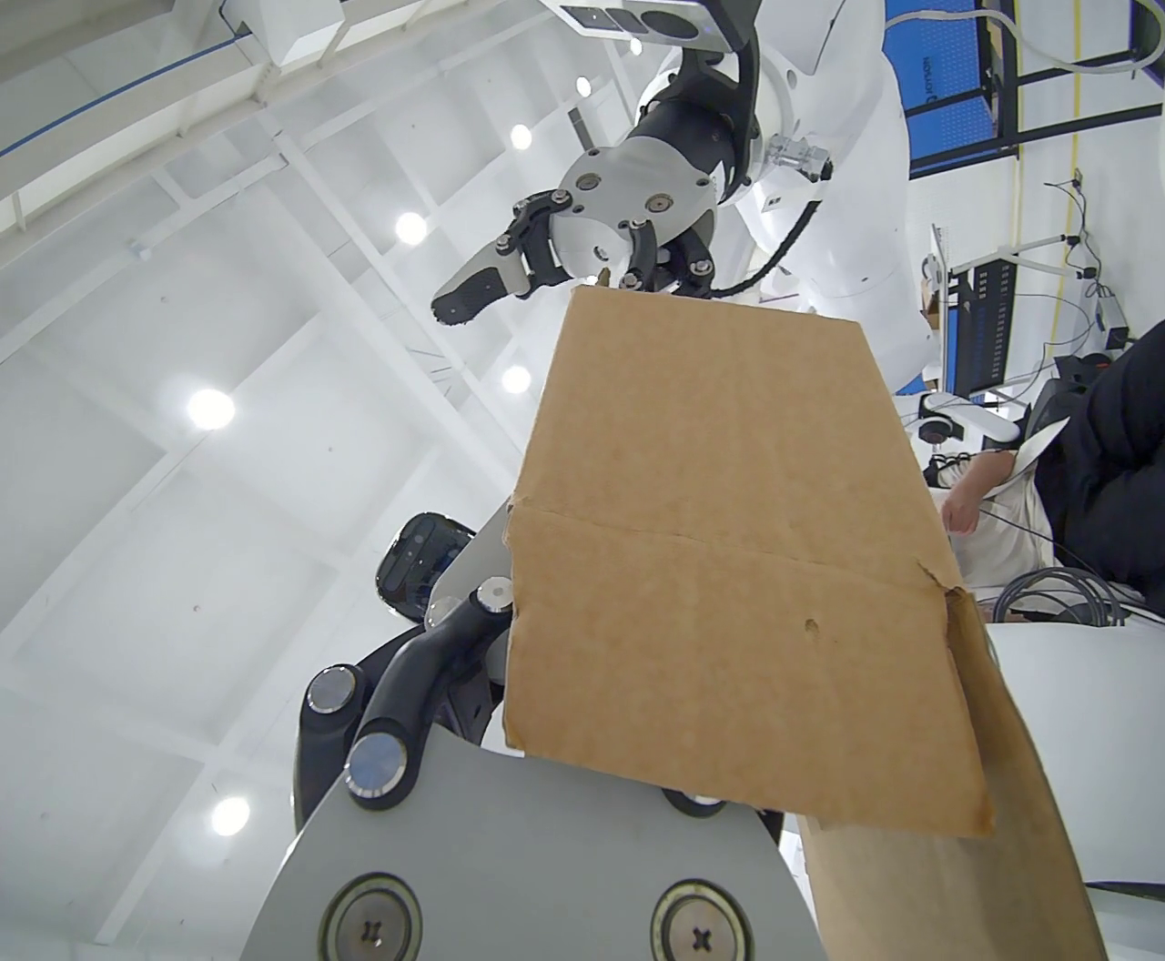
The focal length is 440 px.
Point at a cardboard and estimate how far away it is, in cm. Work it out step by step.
Location: (734, 565)
Edge pixels: (508, 529), (959, 585)
Size in pixels = sqrt((959 - 508)^2 + (585 - 529)^2) = 454 px
Real size: about 7.4 cm
Distance from the camera = focal length * real size / size in pixels = 440 * 7.4 / 454 = 7.2 cm
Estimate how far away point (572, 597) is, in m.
0.065
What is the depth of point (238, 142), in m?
3.007
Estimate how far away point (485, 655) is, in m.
0.082
